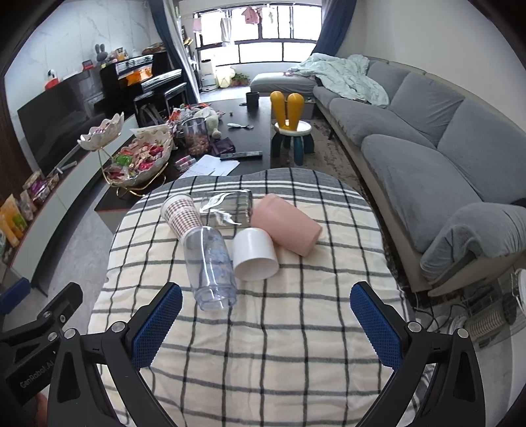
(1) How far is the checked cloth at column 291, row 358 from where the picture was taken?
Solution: roughly 23.8 centimeters
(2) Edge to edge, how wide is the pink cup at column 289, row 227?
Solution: roughly 6.5 centimeters
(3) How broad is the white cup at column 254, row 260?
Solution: roughly 6.1 centimeters
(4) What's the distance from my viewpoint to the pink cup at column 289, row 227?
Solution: roughly 31.4 centimeters
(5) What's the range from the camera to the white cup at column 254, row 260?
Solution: roughly 28.0 centimeters
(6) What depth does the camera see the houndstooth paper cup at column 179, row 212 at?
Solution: roughly 34.3 centimeters
